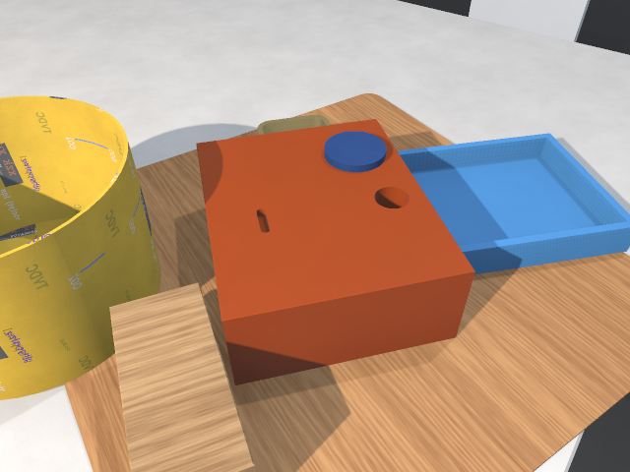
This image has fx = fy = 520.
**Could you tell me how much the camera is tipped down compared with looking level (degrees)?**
43°

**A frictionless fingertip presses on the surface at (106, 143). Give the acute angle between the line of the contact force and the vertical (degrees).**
89°

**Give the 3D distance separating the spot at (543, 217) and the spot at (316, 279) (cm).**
24.4 centimetres

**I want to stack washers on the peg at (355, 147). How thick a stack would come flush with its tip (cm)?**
0.6 centimetres

